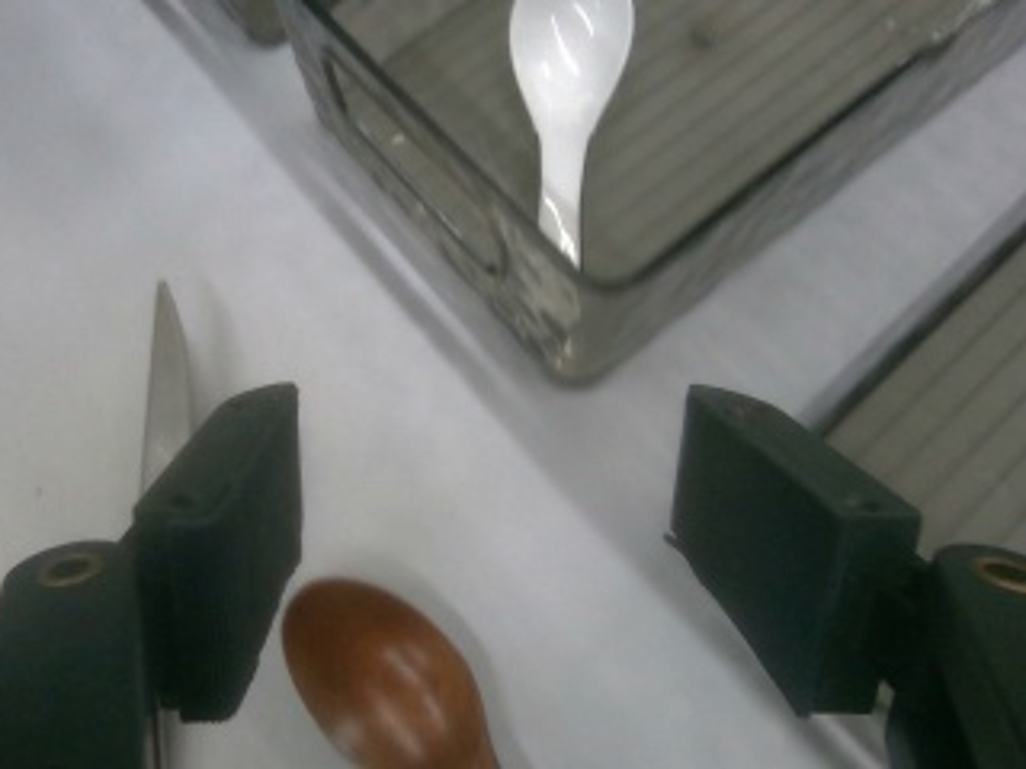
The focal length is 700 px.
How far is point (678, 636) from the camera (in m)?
0.199
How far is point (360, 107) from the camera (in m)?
0.204
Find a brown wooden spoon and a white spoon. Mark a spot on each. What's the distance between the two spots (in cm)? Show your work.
Brown wooden spoon: pixel (383, 677), depth ≈ 18.5 cm
White spoon: pixel (569, 33), depth ≈ 24.0 cm
Offset across the image ≈ 20.9 cm
Depth offset = 24.0 - 18.5 = 5.5 cm
Distance = sqrt(offset across the image^2 + depth offset^2) = sqrt(20.9^2 + 5.5^2) = 21.6 cm
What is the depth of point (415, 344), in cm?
23.4
